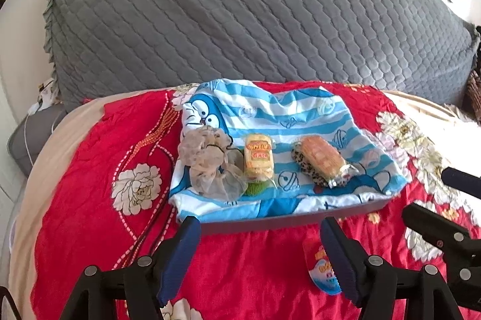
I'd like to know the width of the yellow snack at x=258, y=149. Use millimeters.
My estimate is 38 mm.

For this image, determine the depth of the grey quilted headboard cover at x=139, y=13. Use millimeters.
Approximately 365 mm.

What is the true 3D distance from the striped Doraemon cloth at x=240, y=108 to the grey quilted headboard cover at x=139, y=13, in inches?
I'd say 17.0 in.

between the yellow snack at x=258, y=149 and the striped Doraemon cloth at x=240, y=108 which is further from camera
Farther: the striped Doraemon cloth

